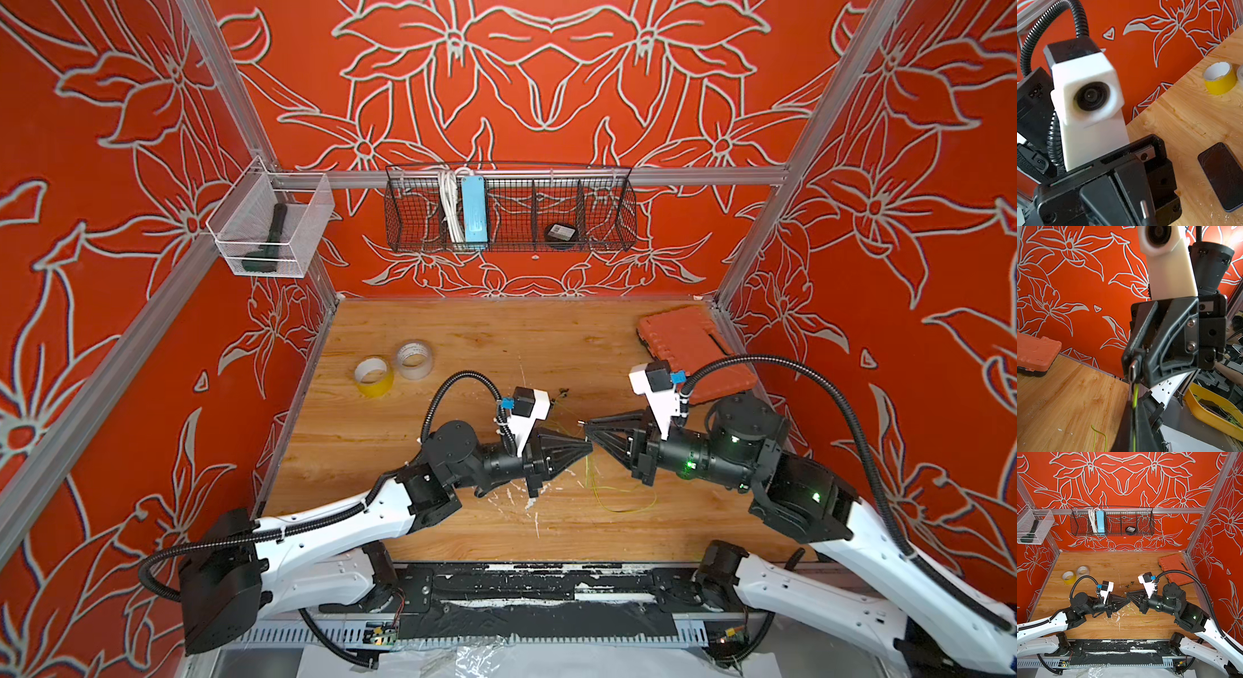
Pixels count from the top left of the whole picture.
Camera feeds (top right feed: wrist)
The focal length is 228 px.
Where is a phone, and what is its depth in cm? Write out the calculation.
Position in the image: (1226, 177)
Opposite edges: (1209, 147), (1242, 205)
Span in pixels = sqrt((1242 - 1209)**2 + (205 - 147)**2) = 67 px
Physical span ~ 14.7 cm
Depth = focal length * physical span / span in pixels = 228 * 14.7 / 67 = 50.0 cm
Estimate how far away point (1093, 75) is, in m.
0.13
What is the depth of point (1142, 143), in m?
0.19
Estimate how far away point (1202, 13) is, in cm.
83.6
